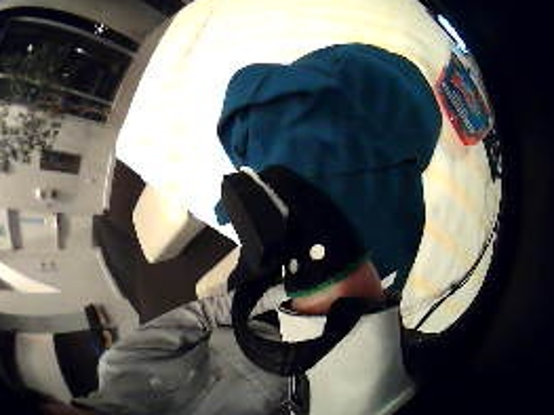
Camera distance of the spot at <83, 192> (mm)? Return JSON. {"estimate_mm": 1306}
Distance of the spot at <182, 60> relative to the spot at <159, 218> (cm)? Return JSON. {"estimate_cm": 81.7}
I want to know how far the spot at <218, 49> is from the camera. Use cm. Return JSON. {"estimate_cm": 27.3}
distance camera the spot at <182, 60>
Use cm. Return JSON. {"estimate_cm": 31.7}
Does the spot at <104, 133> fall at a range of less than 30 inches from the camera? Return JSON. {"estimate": false}
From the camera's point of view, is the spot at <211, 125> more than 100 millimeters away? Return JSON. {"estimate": true}
